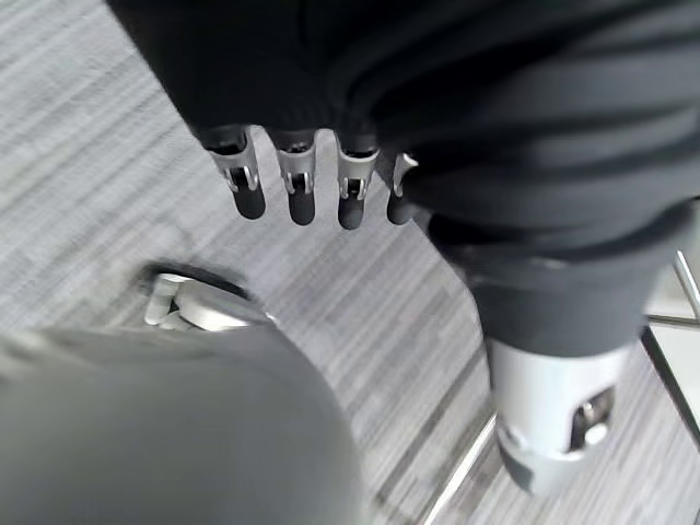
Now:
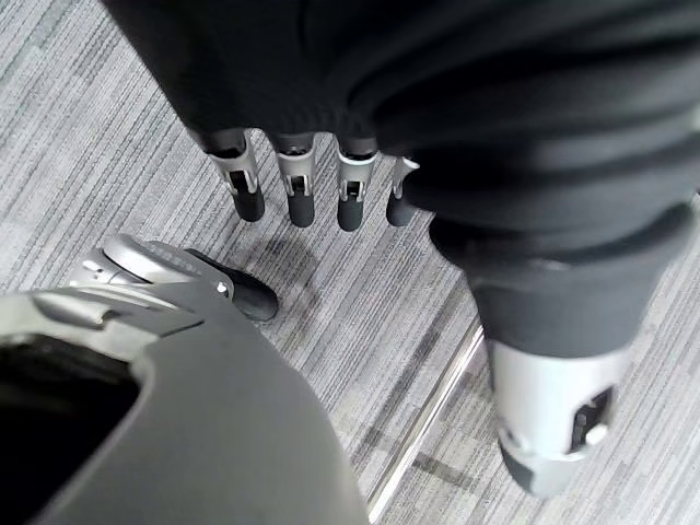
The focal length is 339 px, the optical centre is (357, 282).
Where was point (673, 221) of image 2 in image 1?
on the gripper
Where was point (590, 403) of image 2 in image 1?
on the gripper
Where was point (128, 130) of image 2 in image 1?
hidden
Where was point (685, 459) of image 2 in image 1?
out of view
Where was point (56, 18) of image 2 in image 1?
hidden
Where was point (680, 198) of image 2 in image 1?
on the gripper
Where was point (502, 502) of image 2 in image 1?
out of view
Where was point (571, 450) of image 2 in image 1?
on the gripper
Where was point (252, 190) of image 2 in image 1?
on the gripper
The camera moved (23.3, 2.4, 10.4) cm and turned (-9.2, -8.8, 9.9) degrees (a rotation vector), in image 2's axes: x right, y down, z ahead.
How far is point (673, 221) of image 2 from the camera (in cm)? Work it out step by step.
In image 1: it moves with the camera, so can't triangulate
Depth ≈ 5.7 cm
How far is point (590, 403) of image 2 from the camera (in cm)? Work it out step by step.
In image 1: it moves with the camera, so can't triangulate
Depth ≈ 7.8 cm
